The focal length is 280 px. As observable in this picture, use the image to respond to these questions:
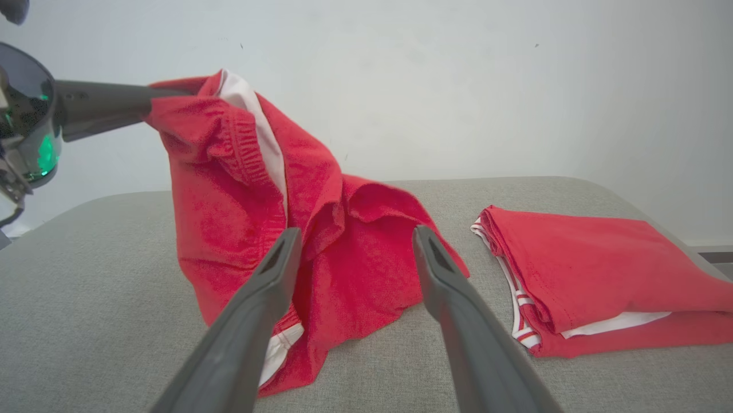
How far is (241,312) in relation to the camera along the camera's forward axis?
0.242 ft

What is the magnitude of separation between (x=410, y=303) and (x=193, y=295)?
0.225m

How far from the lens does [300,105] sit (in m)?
0.595

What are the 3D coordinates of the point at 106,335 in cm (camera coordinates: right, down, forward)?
(-25.4, 10.5, 26.4)

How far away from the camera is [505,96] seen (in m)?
0.548

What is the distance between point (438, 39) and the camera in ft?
1.674

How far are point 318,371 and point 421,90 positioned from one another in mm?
533

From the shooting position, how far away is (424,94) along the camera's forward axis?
1.840 feet

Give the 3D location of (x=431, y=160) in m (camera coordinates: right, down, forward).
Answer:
(0.145, -0.150, 0.630)

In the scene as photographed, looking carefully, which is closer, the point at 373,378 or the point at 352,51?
the point at 373,378

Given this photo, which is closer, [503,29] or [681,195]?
[503,29]

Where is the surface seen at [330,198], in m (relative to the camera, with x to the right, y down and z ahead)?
(-0.024, -0.019, 0.187)

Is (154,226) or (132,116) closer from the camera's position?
(132,116)

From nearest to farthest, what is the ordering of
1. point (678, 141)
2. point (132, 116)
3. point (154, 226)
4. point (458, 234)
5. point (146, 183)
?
point (132, 116)
point (458, 234)
point (154, 226)
point (678, 141)
point (146, 183)

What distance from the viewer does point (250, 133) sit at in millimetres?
178

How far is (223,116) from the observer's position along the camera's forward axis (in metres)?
0.176

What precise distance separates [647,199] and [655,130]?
164 millimetres

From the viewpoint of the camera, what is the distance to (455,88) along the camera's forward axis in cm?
54.9

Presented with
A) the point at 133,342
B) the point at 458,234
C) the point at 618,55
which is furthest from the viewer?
the point at 618,55

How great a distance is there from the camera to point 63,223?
1.565 ft

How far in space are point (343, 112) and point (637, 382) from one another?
1.934 feet

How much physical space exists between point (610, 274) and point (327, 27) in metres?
0.574

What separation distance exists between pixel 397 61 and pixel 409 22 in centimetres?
6.5
